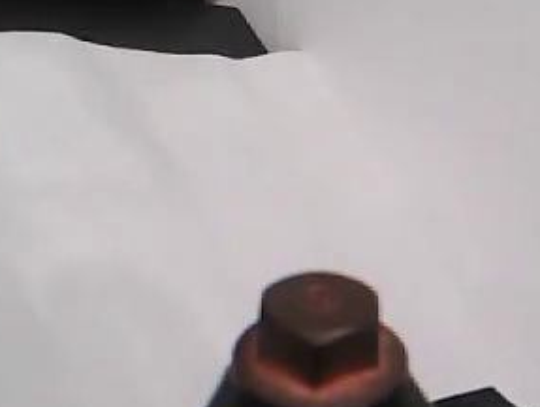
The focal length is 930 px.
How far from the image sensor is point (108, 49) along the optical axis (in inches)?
24.34

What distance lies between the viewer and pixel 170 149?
603 millimetres

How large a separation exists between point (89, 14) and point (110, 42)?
0.98 inches

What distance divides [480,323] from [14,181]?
39.4cm

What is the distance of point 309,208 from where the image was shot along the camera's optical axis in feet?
2.241

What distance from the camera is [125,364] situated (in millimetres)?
468

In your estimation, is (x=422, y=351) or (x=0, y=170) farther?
(x=422, y=351)

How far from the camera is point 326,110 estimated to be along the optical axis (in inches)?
30.30

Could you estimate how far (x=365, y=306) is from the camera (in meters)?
0.101

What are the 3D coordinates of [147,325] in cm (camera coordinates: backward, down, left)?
(-49.5, 6.4, 6.4)

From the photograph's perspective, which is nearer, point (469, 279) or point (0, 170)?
point (0, 170)

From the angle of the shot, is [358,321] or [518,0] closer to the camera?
[358,321]

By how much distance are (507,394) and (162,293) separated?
33.0 cm

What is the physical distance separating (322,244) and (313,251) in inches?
0.67

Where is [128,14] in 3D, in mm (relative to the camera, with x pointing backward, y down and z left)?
(-682, -139, 103)

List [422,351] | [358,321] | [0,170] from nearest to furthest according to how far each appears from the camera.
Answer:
[358,321], [0,170], [422,351]

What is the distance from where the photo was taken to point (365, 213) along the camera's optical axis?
0.732 metres

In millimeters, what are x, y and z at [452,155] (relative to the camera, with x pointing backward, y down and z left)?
(-723, -38, -143)

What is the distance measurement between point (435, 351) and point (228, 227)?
0.194m

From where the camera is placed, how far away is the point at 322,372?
0.320 feet

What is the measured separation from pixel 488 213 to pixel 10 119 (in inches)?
14.60

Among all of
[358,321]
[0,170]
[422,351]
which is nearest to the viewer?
[358,321]

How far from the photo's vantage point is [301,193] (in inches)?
27.04
